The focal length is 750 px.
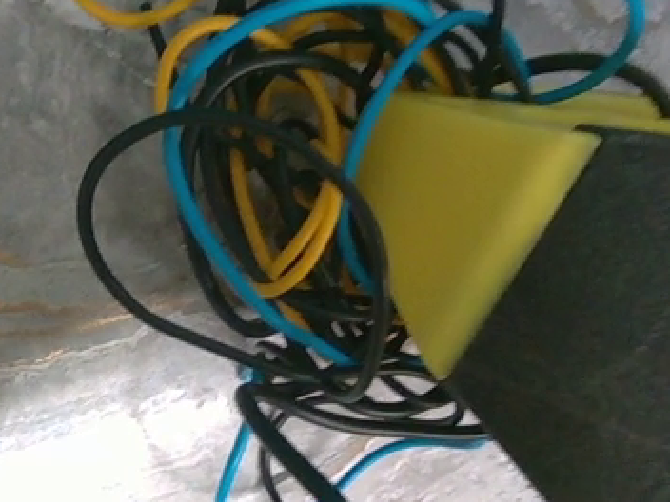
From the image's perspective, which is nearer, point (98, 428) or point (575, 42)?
point (98, 428)

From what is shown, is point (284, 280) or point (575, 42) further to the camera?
point (575, 42)

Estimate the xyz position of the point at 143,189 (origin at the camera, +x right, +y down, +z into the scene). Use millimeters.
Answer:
(-30, -10, 116)

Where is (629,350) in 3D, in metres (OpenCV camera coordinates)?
(0.033, 0.011, 0.085)

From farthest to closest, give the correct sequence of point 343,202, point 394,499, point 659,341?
point 394,499, point 343,202, point 659,341

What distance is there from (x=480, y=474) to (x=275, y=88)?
11.4 cm

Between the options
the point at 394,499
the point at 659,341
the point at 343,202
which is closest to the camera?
the point at 659,341

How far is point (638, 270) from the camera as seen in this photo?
83 millimetres

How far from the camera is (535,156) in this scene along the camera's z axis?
0.084 metres

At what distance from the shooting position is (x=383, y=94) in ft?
0.345

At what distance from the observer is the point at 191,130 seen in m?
0.100

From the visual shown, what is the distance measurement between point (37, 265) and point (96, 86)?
2.8cm

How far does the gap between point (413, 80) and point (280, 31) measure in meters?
0.021

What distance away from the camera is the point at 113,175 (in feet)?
0.370

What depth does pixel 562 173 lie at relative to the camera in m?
0.084

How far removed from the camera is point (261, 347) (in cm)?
12.8

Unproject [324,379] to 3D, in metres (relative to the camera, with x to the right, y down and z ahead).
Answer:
(-0.002, 0.020, 0.116)

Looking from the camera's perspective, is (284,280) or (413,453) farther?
(413,453)

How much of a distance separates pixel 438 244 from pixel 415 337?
0.013m

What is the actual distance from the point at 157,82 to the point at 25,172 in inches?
0.90

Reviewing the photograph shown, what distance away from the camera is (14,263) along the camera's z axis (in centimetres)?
10.6

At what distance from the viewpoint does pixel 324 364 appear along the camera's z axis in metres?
0.121

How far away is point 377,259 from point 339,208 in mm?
12
